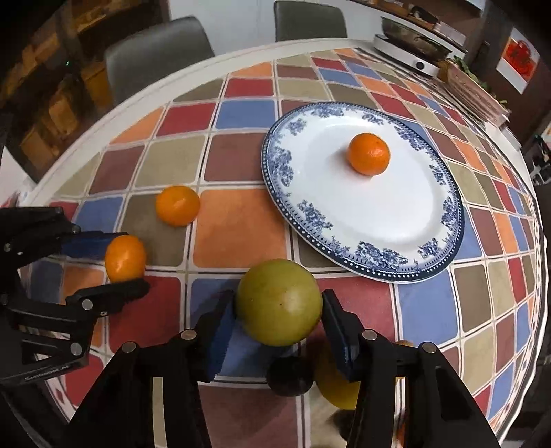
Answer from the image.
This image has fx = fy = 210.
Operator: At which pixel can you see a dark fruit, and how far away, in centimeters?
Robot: (289, 376), 10 cm
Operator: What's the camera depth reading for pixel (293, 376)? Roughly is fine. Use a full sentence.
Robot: The depth at pixel (293, 376) is 10 cm.
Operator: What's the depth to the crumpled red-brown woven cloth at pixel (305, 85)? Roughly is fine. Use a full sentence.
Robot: This image doesn't seem to have a crumpled red-brown woven cloth in it.
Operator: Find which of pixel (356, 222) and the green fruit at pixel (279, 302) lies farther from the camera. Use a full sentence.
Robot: Out of pixel (356, 222) and the green fruit at pixel (279, 302), the one further from the camera is pixel (356, 222).
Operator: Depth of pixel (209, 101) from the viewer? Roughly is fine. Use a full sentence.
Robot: From the viewpoint of this photo, pixel (209, 101) is 23 cm away.
